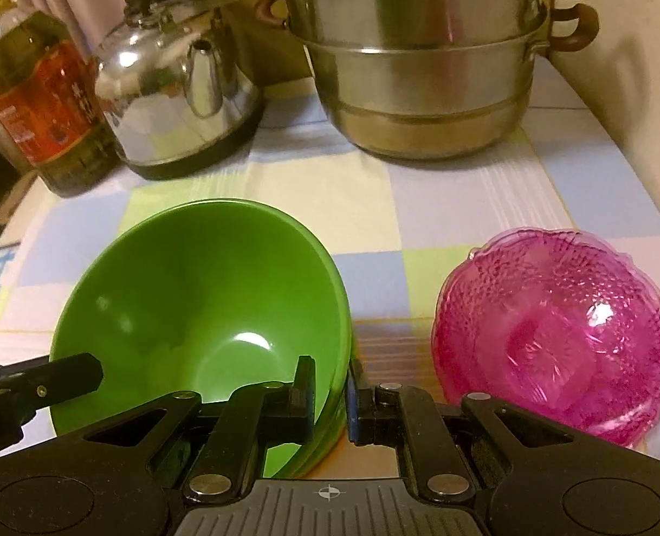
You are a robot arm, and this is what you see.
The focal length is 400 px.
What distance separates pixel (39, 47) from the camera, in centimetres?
It's 37.2 cm away.
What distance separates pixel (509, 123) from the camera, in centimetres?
It's 38.3 cm away.
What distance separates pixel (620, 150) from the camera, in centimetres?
It's 40.2 cm away.
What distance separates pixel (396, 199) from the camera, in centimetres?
It's 41.1 cm away.
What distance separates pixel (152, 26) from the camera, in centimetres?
It's 39.2 cm away.
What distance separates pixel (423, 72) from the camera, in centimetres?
It's 32.7 cm away.
